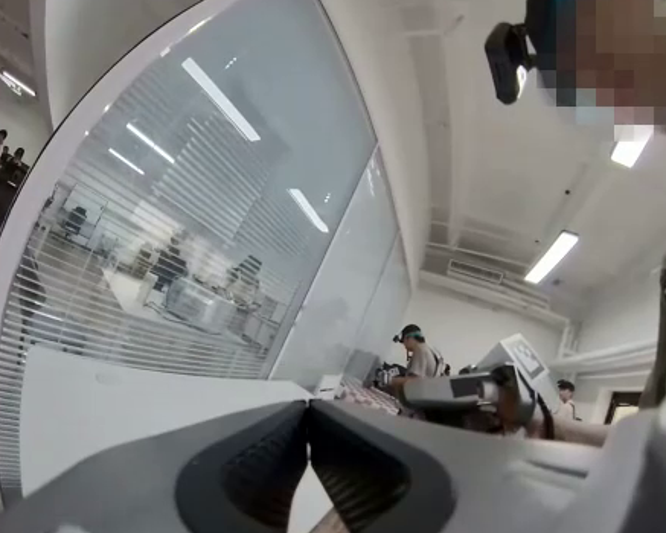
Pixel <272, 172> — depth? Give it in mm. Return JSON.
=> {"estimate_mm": 821}
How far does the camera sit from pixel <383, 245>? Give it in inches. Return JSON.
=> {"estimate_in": 80.4}
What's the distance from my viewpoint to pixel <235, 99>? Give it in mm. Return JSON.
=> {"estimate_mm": 607}
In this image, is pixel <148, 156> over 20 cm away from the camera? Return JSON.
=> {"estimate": true}
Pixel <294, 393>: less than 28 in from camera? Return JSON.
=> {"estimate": false}
